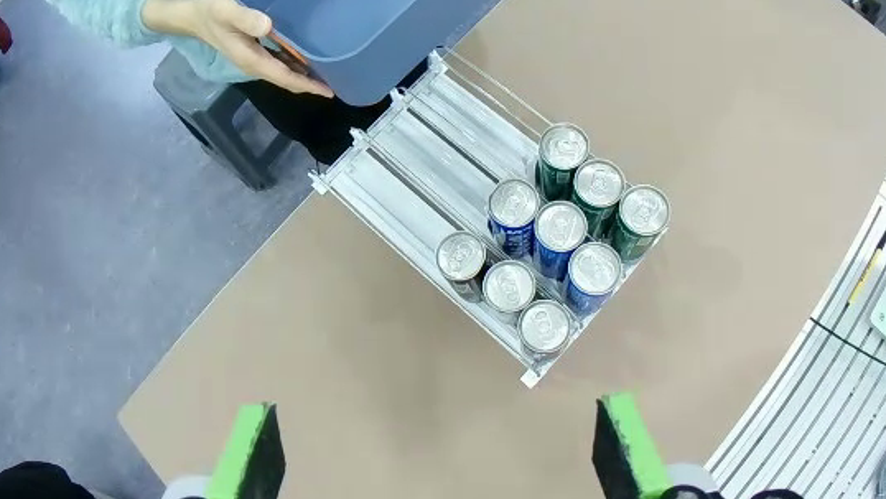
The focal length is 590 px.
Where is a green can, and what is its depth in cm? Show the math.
Position in the image: (562, 145)
Endpoints: (539, 160), (582, 163)
Span in the image = √((582 - 539)² + (163 - 160)²) = 43 px
Real span ≈ 4.3 cm
Depth = focal length × real span / span in the image = 590 × 4.3 / 43 = 59.0 cm
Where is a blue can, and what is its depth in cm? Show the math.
Position in the image: (514, 200)
Endpoints: (490, 215), (534, 222)
Span in the image = √((534 - 490)² + (222 - 215)²) = 45 px
Real span ≈ 4.3 cm
Depth = focal length × real span / span in the image = 590 × 4.3 / 45 = 56.4 cm
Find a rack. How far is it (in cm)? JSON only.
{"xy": [415, 178], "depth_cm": 75.0}
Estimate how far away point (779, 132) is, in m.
0.702
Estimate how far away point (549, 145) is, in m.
0.593
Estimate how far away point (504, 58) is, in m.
0.784
